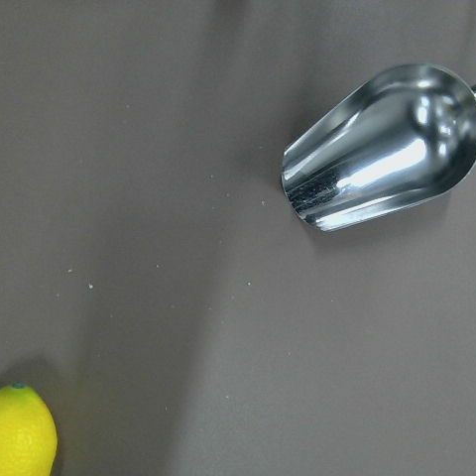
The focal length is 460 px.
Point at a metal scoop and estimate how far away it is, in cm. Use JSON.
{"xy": [390, 148], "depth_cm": 34.4}
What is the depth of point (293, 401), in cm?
35.3
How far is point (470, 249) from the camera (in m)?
0.363
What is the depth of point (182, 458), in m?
0.348
